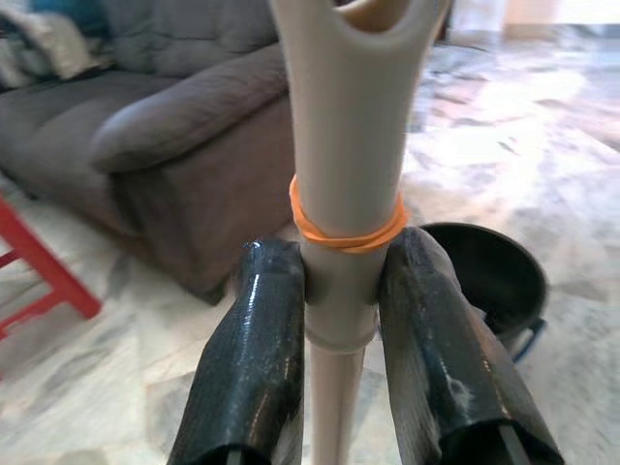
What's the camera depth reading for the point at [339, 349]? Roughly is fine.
108 millimetres
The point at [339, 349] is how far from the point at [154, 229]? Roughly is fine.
911 millimetres
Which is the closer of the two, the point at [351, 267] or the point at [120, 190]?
The point at [351, 267]
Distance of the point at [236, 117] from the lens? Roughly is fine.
870 millimetres
